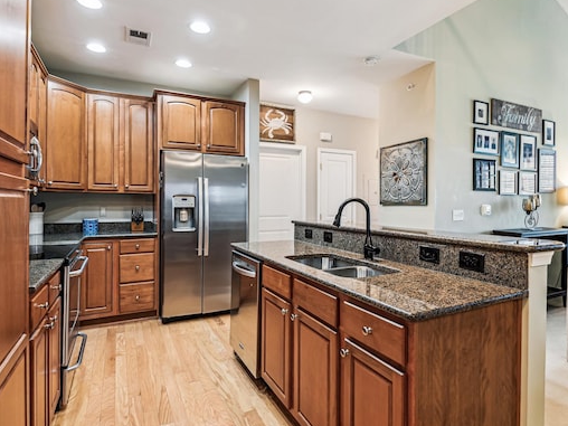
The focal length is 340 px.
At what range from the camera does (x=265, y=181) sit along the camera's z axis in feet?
16.6

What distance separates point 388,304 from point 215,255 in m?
2.96

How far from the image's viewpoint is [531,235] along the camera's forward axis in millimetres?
3705

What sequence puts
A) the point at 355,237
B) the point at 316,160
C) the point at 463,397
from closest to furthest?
the point at 463,397
the point at 355,237
the point at 316,160

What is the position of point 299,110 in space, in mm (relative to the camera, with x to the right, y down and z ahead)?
(242, -1556, 5260)

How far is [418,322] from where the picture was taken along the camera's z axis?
1.10m

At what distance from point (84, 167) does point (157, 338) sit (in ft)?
6.34

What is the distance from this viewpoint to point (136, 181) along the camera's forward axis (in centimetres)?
396

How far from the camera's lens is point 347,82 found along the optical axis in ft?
13.5

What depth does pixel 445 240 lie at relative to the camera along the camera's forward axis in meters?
1.70

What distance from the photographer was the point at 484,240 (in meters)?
1.56

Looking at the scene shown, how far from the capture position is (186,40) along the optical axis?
3.14 meters

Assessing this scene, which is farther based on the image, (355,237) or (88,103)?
(88,103)

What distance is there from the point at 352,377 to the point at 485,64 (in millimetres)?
3961

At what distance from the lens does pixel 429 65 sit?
349 centimetres

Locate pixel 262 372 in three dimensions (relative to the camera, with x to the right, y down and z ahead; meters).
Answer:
(-0.14, 1.07, 2.28)

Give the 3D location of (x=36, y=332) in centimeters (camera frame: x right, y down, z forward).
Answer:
(-107, 52, 155)

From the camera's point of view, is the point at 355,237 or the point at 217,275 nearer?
the point at 355,237

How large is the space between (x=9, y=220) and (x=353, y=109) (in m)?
4.85

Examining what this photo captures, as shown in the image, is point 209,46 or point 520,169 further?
point 520,169

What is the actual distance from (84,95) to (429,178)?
369 cm

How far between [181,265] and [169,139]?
1389 millimetres

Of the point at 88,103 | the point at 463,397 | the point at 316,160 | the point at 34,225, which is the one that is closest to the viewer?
the point at 463,397
